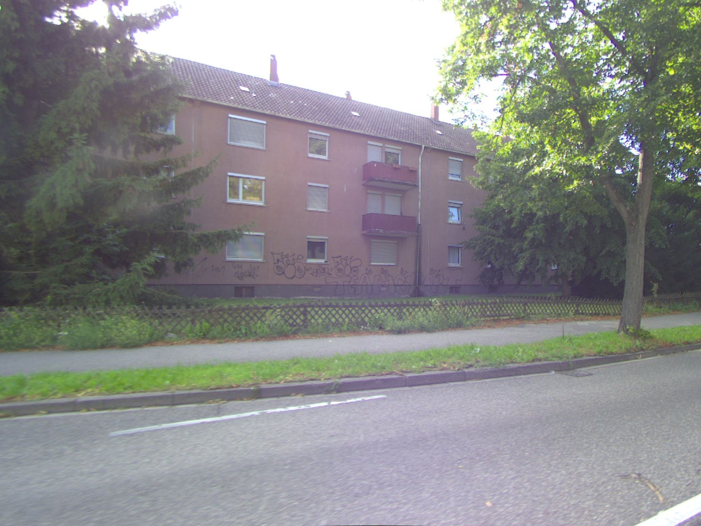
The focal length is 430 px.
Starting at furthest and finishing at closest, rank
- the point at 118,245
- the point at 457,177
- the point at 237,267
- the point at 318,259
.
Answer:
1. the point at 457,177
2. the point at 318,259
3. the point at 237,267
4. the point at 118,245

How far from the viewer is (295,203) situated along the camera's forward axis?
912 inches

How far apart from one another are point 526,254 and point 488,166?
451 inches

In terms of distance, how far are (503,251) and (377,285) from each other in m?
7.51

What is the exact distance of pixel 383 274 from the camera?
84.1ft

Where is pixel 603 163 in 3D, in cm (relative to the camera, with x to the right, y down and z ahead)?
(480, -181, 790)

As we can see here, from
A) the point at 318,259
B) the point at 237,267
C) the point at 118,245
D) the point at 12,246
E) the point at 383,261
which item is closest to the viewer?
the point at 12,246

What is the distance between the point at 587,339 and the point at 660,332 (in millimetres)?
2270

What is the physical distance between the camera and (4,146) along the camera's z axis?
1108cm

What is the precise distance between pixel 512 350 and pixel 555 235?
14.9 metres

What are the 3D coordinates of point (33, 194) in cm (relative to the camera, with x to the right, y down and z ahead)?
(-665, -138, 953)

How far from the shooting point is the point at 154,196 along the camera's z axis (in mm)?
12676

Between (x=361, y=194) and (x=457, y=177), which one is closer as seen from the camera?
(x=361, y=194)

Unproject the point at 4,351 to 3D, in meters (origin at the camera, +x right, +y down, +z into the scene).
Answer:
(-5.74, 1.41, 7.54)

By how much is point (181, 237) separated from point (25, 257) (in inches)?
144

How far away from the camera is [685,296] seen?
17488 mm

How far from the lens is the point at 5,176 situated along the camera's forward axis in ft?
40.0

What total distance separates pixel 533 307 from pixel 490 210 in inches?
338

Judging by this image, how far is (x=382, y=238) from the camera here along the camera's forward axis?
25.6 meters

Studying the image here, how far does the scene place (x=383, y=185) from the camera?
1011 inches

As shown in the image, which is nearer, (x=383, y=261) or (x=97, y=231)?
(x=97, y=231)

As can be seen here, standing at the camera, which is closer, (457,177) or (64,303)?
(64,303)

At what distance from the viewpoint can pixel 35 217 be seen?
10484mm
